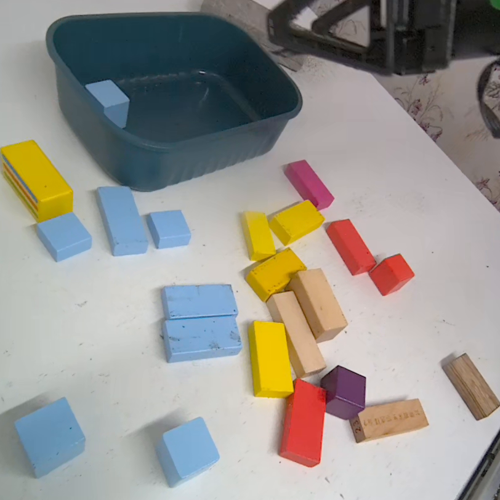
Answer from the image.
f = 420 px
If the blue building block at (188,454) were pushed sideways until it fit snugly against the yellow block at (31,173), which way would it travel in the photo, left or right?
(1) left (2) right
(1)
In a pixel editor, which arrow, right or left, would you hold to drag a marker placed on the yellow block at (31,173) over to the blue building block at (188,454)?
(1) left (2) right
(2)
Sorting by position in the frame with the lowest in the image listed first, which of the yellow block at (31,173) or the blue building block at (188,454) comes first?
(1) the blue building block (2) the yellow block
(1)
